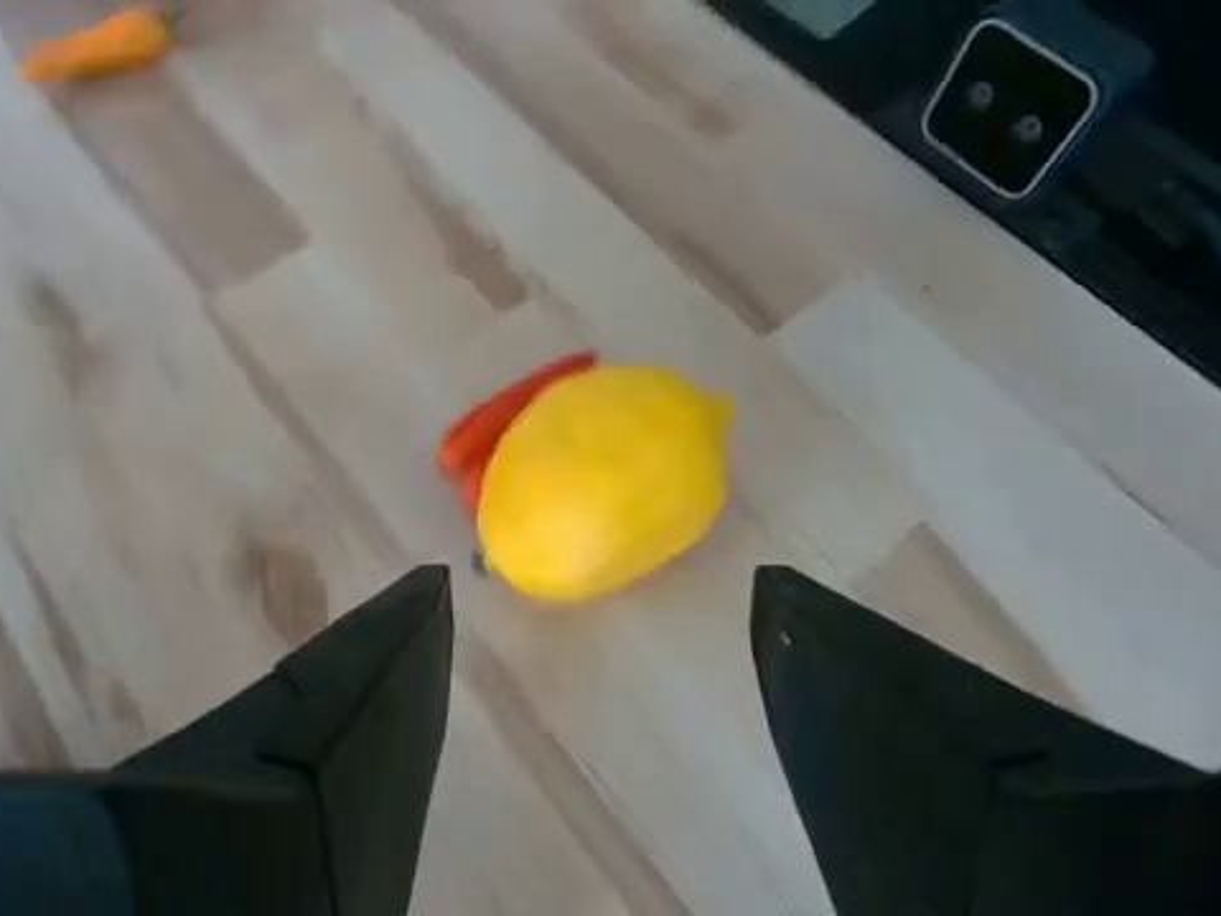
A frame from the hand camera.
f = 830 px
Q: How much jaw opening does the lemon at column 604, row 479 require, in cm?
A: Close to 5.9cm.
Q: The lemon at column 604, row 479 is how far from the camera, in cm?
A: Close to 18.4cm.
